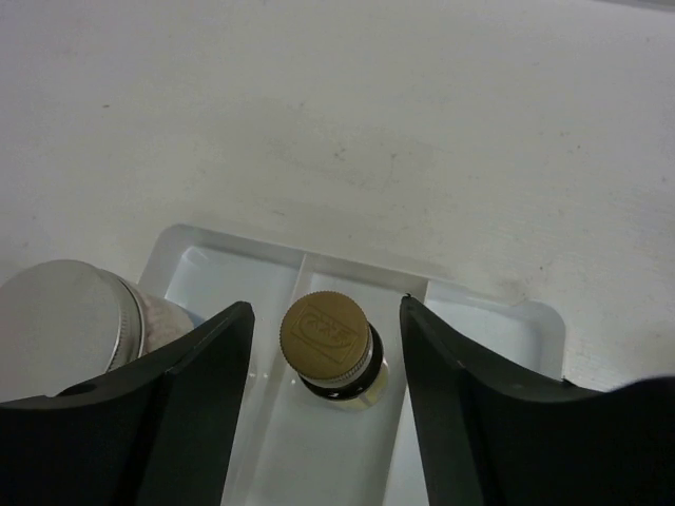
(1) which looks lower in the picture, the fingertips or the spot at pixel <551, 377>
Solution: the spot at pixel <551, 377>
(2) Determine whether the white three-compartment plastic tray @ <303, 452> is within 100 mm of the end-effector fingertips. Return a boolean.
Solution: false
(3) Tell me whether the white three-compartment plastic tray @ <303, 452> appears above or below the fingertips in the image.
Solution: below
